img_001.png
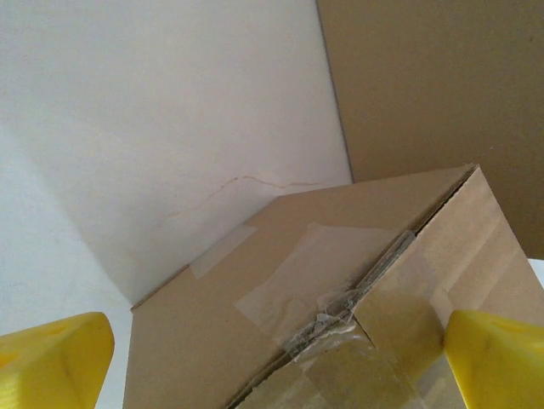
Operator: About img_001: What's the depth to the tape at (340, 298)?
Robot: 8.6 centimeters
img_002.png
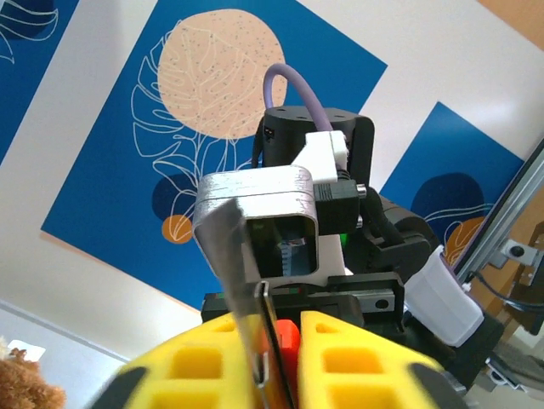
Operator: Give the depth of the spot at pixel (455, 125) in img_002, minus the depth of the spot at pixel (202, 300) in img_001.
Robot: 52.3 centimeters
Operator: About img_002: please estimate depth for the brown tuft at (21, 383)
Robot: 40.5 centimeters
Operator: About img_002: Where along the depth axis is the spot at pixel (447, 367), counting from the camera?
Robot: 35.5 centimeters
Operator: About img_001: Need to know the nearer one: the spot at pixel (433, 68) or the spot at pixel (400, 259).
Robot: the spot at pixel (400, 259)
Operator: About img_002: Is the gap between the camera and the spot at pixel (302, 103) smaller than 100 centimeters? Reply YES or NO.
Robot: YES
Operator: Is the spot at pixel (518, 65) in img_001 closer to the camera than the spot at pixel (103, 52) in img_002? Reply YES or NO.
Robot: YES
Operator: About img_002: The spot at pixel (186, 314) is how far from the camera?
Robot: 69.8 centimeters
